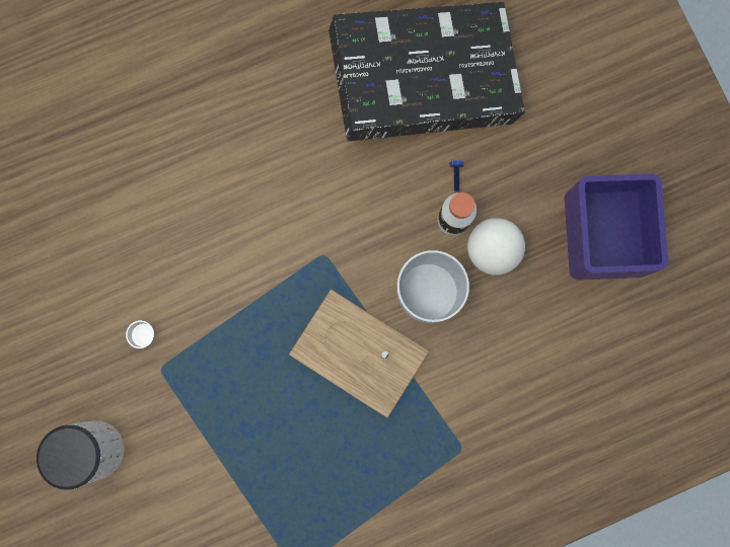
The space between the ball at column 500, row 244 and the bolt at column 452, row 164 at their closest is 56 millimetres.
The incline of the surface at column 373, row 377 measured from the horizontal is 0 degrees.
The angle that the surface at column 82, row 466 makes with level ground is 0 degrees.
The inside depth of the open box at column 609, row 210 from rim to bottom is 68 millimetres.
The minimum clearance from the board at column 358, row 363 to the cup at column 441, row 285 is 25 millimetres.
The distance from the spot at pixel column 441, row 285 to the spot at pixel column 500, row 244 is 106 millimetres.
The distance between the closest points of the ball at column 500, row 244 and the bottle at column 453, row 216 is 7 millimetres.
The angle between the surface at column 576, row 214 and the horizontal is 89 degrees.
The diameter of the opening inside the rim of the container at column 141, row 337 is 32 millimetres.
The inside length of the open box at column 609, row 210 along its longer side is 107 millimetres.
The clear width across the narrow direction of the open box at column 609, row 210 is 89 millimetres.
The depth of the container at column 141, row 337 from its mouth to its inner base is 17 millimetres.
